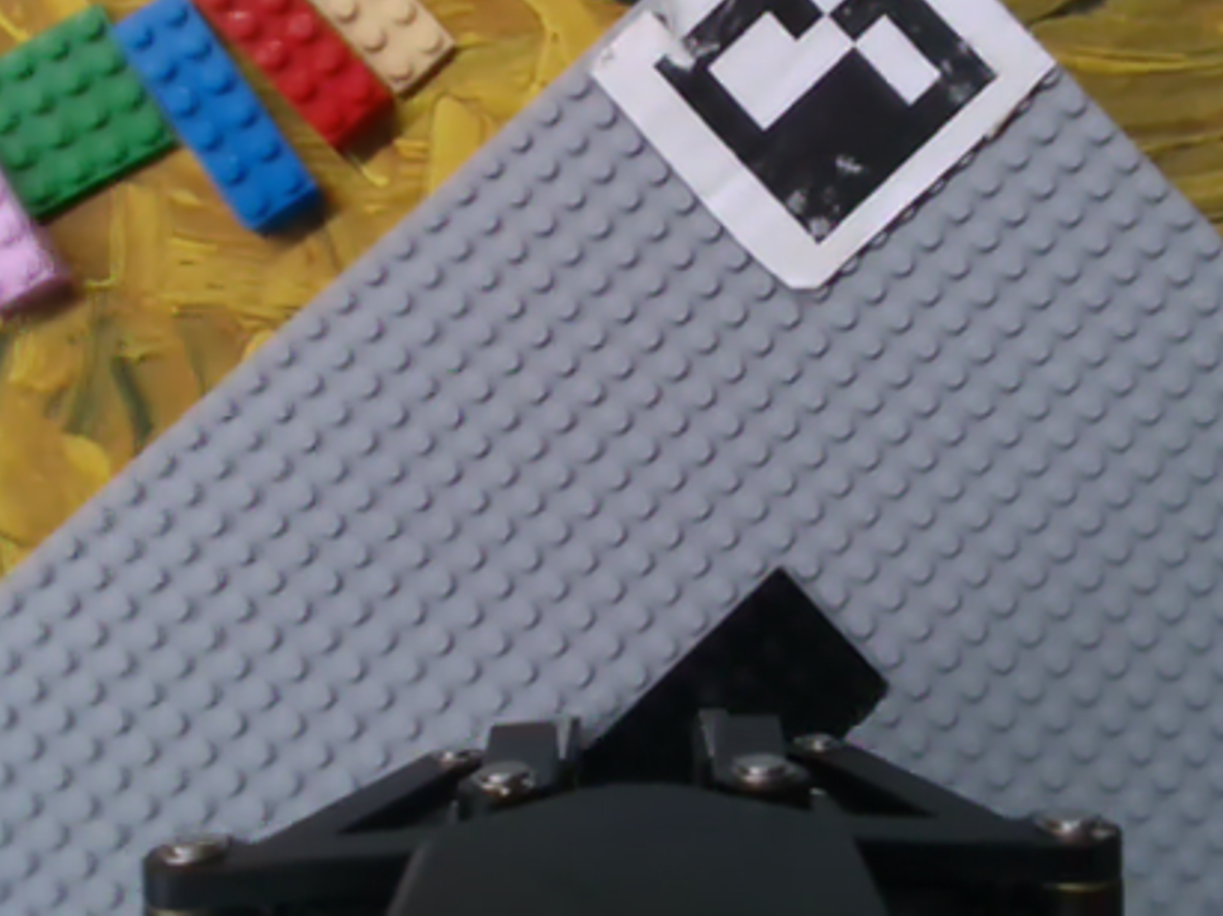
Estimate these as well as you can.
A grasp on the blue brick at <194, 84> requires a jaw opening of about 1.6 centimeters.
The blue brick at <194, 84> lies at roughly 26.8 centimeters from the camera.
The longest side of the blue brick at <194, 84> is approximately 5.1 centimeters.
